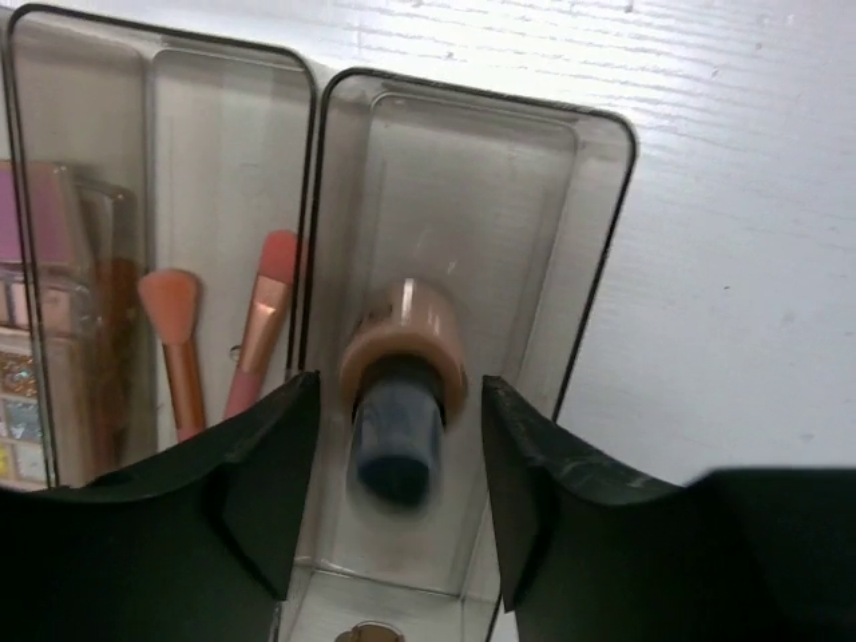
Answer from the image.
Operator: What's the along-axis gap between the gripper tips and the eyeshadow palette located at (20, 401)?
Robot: 1.3 centimeters.
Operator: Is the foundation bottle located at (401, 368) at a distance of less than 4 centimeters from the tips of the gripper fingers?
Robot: Yep.
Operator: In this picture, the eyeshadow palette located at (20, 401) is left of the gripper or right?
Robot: Left.
